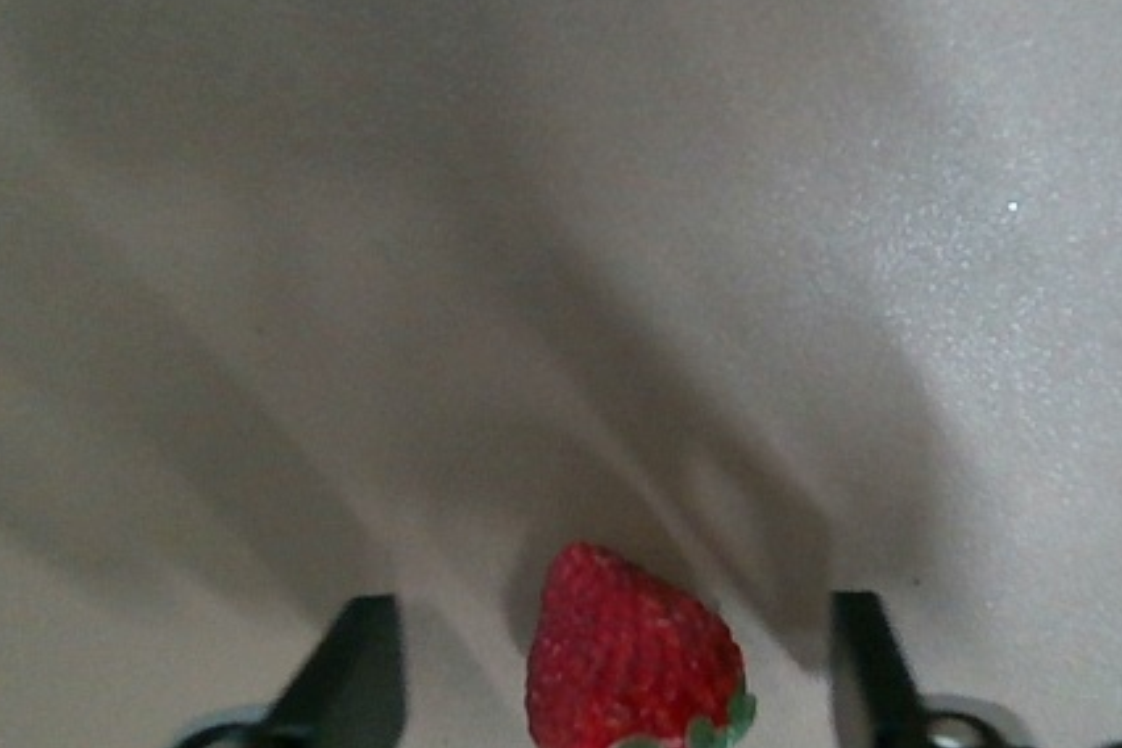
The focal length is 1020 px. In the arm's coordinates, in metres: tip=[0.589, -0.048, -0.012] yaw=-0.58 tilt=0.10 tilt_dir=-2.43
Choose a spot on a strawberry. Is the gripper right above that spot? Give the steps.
Strawberry: at (636, 672)
Going straight down, the gripper lands at: (618, 680)
Gap right in the picture: about 0.005 m
Gap up in the picture: about 0.018 m
Picture right, in the arm's axes = (cos(yaw), sin(yaw)) = (cos(-0.58), sin(-0.58)) = (0.836, -0.548)
Picture up, in the arm's axes = (-sin(yaw), cos(yaw)) = (0.548, 0.836)
Move = gap right * picture right + gap up * picture up = 0.005 * (0.836, -0.548) + 0.018 * (0.548, 0.836) = (0.014, 0.012) m
New position = tip + move = (0.589, -0.048) + (0.014, 0.012) = (0.603, -0.036) m
Distance to move = sqrt(0.014^2 + 0.012^2) = 0.018 m
Lined up (within 0.02 m)? 0.018 < 0.02, so yes
